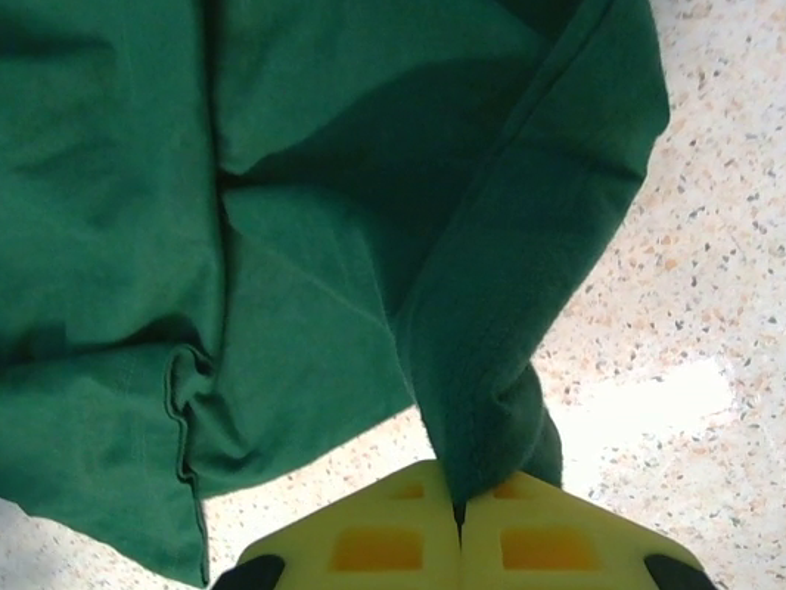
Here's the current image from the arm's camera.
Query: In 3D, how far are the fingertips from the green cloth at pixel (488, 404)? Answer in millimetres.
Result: Around 16 mm to the green cloth at pixel (488, 404).
